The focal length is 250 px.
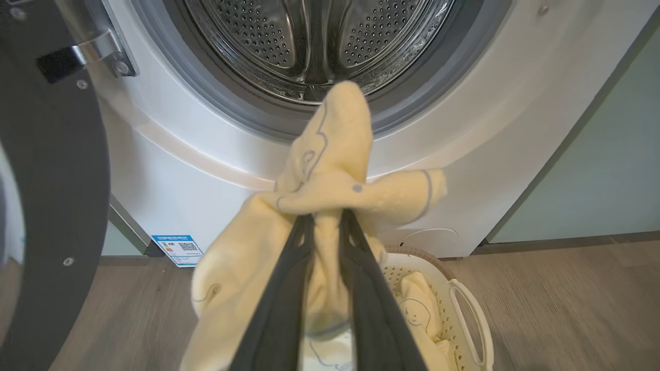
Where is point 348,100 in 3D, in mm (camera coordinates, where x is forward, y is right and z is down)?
(92, 7, -29)

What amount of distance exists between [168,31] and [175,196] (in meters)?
0.218

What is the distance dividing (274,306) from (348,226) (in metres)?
0.033

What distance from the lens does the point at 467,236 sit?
1.495 feet

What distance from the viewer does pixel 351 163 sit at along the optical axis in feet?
0.297

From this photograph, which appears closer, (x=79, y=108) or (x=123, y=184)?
(x=79, y=108)

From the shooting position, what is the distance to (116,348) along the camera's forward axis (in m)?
0.429

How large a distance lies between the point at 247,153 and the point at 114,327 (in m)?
0.447

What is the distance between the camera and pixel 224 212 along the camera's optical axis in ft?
1.256

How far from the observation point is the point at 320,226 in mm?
79

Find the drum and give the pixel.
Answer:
(320,46)

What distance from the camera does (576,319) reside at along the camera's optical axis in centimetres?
45.6

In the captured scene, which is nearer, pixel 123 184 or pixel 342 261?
pixel 342 261

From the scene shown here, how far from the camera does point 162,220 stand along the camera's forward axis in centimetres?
39.3

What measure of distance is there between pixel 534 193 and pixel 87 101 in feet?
1.805

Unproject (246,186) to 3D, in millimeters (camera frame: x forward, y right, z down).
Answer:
(342, -111, 8)

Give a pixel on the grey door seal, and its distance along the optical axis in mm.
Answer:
(227, 100), 270 mm

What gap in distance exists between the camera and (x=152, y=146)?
11.30 inches

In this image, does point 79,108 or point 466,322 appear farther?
point 466,322

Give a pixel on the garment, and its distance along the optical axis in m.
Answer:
(330, 154), 0.091 m
